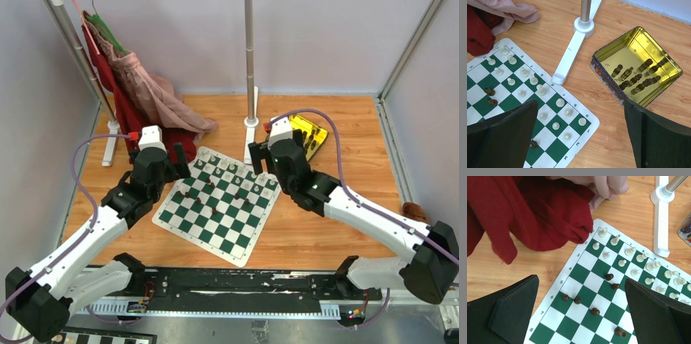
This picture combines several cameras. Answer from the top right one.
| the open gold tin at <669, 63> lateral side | right |
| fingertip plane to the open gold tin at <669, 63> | 8.3in |
